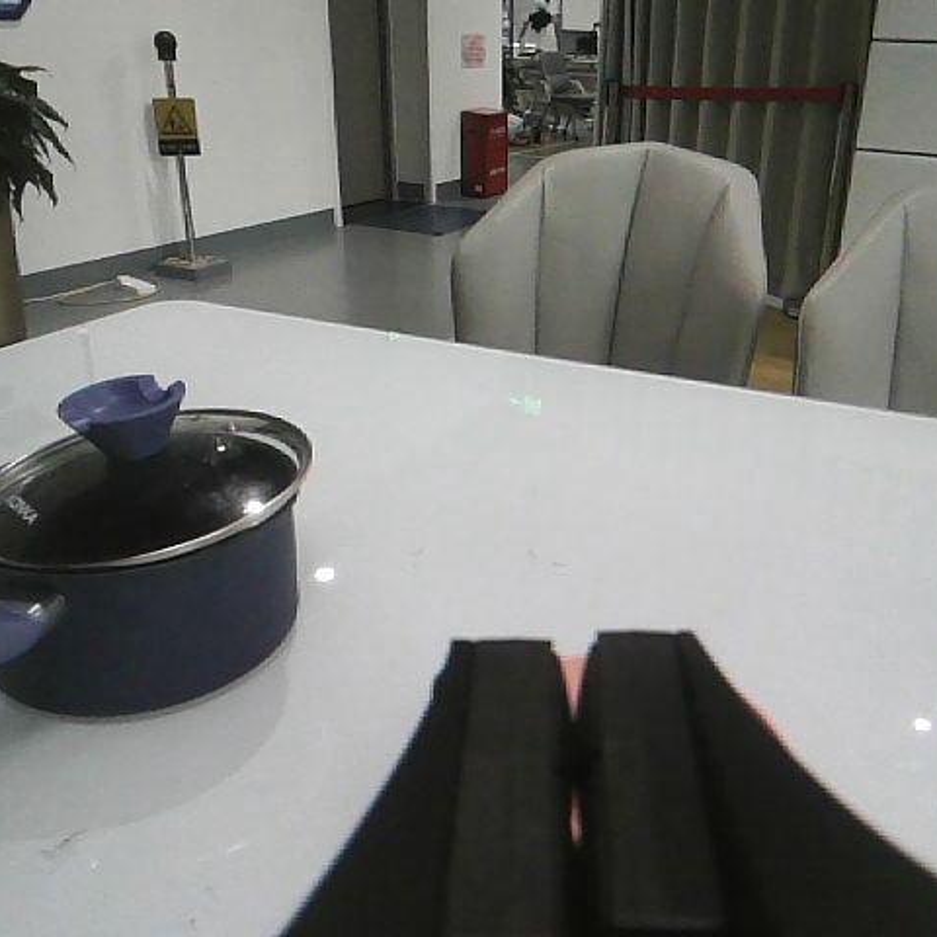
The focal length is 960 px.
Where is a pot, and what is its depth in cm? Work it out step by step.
Position in the image: (123, 555)
Edges: (103, 715), (135, 375)
Apparent size = sqrt((135 - 103)**2 + (715 - 375)**2) = 342 px
Actual size ~ 17.1 cm
Distance from the camera = focal length * actual size / apparent size = 960 * 17.1 / 342 = 48.0 cm
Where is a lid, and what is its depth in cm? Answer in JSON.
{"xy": [73, 506], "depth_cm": 46.9}
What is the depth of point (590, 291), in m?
1.488
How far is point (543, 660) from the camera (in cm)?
11.2
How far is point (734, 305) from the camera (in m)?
1.307
